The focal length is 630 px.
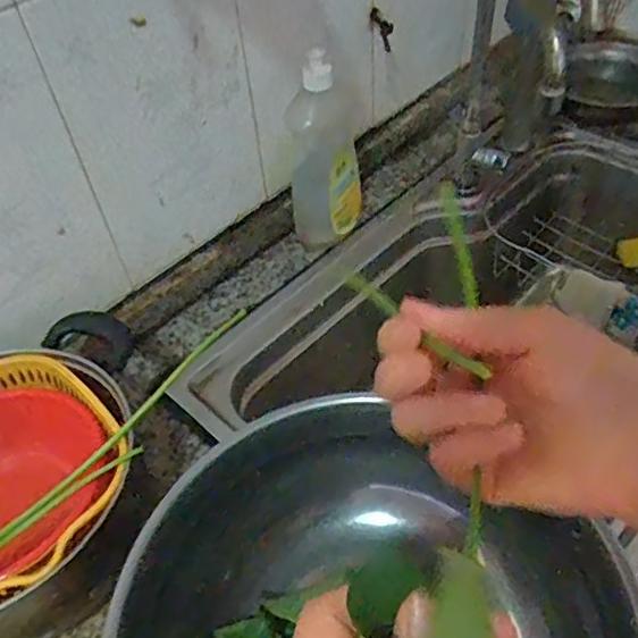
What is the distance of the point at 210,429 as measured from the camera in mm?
626

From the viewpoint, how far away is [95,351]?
1.958ft

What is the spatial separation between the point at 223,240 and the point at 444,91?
44.7 cm

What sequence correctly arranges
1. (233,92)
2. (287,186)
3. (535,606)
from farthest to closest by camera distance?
(287,186) > (233,92) > (535,606)

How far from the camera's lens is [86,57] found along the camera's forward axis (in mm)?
533

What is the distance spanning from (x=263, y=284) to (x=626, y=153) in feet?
1.876

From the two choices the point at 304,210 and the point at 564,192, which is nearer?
the point at 304,210

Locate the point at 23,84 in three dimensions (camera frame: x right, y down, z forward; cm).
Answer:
(-23.6, -18.7, 50.6)

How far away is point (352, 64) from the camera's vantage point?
0.810 meters

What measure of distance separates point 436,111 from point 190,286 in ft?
1.654

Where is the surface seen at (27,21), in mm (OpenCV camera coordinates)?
(-222, -227, 482)

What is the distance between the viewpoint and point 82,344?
0.594 meters

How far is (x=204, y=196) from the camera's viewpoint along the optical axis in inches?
28.26

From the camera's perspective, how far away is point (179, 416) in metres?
0.644

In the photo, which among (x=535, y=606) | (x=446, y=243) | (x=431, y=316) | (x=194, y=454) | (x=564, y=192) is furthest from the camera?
(x=564, y=192)

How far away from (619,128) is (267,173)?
54.2 centimetres

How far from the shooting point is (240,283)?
767mm

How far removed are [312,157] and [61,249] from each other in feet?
0.956

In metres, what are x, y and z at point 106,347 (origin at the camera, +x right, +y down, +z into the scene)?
(-0.201, 0.027, 0.599)

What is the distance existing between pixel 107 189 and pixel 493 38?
21.51 inches

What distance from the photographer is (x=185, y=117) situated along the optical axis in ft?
2.116

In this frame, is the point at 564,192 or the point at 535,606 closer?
the point at 535,606

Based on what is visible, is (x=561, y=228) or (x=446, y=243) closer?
(x=446, y=243)
